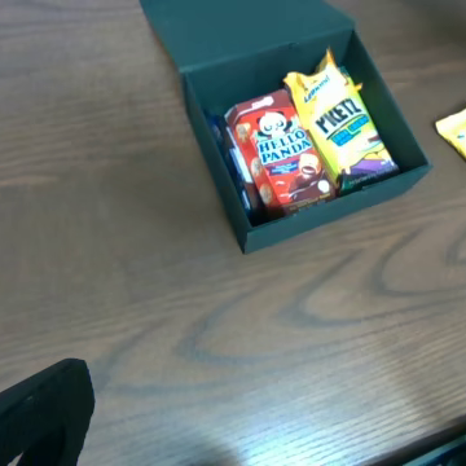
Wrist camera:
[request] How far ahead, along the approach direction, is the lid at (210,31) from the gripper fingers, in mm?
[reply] 430 millimeters
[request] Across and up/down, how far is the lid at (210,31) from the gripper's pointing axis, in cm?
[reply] 7.7 centimeters left, then 6.9 centimeters up
